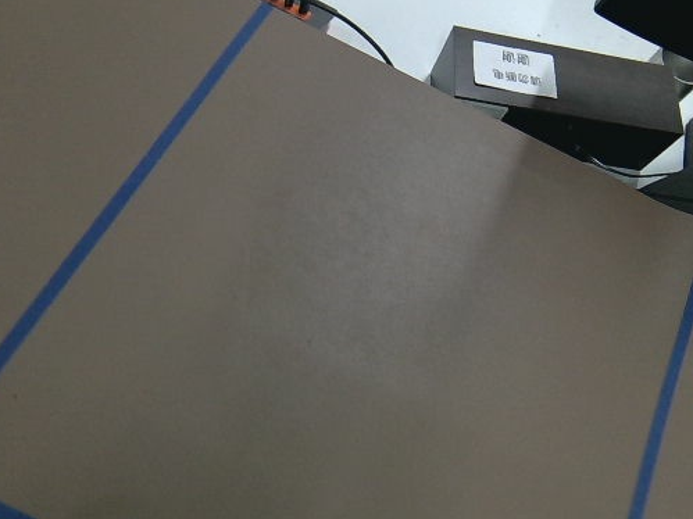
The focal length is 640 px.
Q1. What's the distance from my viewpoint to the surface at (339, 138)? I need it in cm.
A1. 48.0 centimeters.

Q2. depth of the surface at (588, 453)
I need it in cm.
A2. 42.5 centimeters.

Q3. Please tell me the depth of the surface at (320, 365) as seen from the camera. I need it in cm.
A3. 41.2 centimeters.

